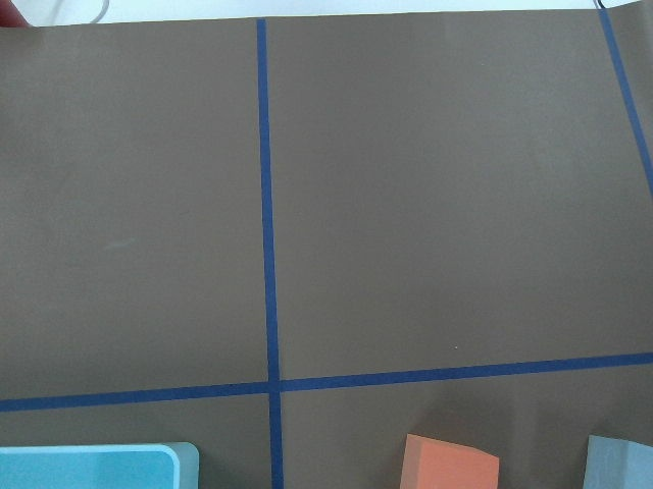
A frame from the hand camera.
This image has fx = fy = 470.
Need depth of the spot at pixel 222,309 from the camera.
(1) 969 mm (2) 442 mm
(2) 442 mm
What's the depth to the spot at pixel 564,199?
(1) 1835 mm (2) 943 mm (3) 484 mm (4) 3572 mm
(3) 484 mm
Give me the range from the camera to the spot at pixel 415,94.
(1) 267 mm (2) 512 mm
(2) 512 mm
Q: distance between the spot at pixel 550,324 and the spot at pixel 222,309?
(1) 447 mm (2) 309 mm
(2) 309 mm
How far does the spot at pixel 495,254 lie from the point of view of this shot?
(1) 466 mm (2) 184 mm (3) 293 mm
(1) 466 mm
